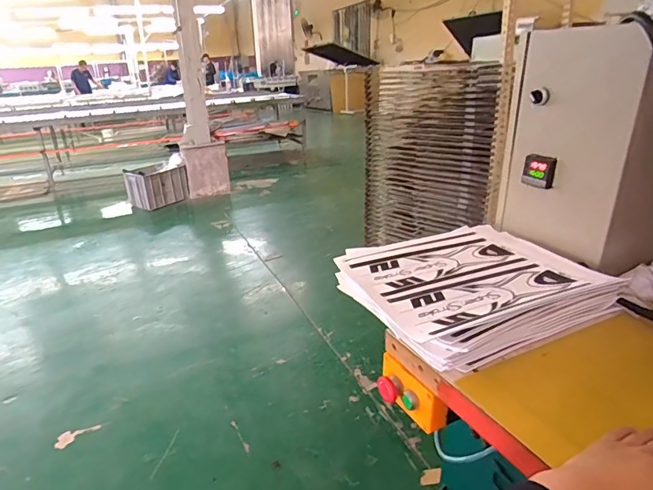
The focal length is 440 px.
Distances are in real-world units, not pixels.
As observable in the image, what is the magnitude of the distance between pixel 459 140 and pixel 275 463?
135.3 centimetres

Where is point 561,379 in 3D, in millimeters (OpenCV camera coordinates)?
(285, 165, 572)

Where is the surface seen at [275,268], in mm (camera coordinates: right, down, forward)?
(-318, 145, 2724)

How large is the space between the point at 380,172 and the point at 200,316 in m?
1.144

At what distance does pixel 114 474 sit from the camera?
4.410ft

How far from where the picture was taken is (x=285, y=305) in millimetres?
2240

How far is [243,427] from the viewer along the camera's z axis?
152.3 centimetres

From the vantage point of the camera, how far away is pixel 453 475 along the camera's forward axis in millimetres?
1188

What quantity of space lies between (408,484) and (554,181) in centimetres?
99.6

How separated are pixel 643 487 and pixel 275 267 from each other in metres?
2.397

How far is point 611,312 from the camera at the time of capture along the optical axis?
0.704 meters

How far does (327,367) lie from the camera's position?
1.832 metres

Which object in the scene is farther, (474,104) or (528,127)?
(474,104)

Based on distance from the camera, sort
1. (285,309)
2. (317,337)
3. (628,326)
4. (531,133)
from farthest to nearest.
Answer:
(285,309)
(317,337)
(531,133)
(628,326)

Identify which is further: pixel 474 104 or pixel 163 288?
pixel 163 288

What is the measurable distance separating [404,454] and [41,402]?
4.481 feet

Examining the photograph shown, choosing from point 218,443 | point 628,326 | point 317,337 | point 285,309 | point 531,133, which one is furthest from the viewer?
point 285,309

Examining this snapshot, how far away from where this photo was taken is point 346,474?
4.522ft

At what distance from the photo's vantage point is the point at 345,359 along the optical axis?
1880 millimetres

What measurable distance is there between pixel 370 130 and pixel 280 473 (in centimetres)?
147.5

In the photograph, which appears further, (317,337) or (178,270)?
(178,270)

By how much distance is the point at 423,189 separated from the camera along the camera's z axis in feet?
6.477

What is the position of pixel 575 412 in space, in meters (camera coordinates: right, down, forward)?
(0.279, 0.190, 0.530)
